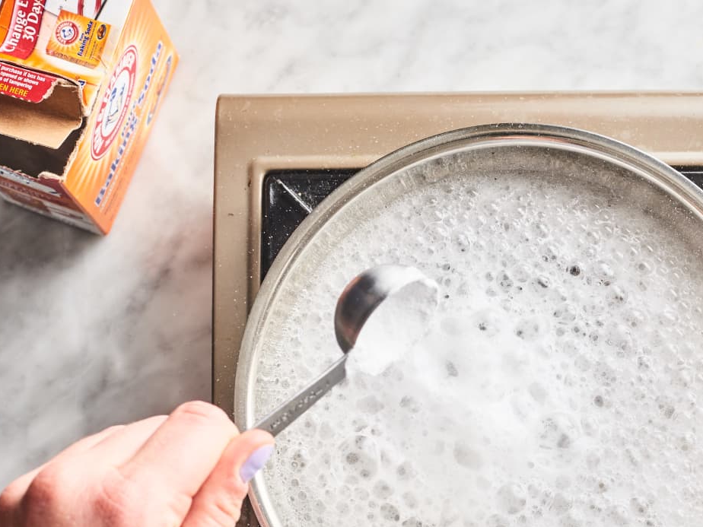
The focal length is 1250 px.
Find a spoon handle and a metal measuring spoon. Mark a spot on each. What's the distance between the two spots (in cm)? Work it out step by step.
Spoon handle: pixel (303, 399), depth: about 50.9 cm
Metal measuring spoon: pixel (347, 334), depth: about 52.1 cm
Offset in the image plane: about 3.1 cm
Depth offset = 52.1 - 50.9 = 1.2 cm
Distance = sqrt(offset in the image plane^2 + depth offset^2) = sqrt(3.1^2 + 1.2^2) = 3.3 cm
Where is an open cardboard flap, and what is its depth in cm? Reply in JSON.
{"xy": [20, 111], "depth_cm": 58.8}
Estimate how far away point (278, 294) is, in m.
0.537
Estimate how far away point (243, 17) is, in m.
0.678
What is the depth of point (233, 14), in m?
0.677
